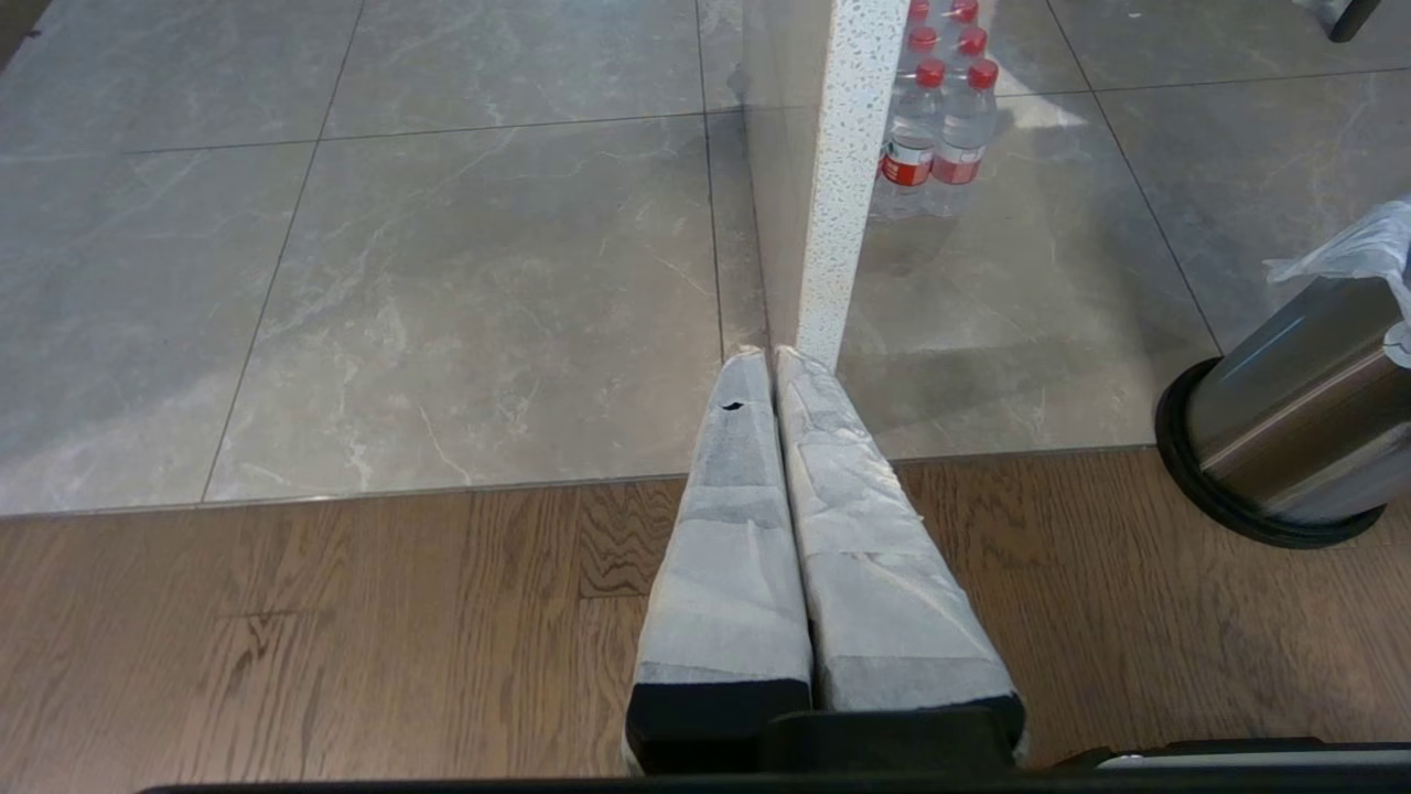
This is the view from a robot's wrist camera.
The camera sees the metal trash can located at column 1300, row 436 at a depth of 0.64m.
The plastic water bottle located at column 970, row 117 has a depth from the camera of 0.86m.
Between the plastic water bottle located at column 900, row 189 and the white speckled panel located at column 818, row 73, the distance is 0.57m.
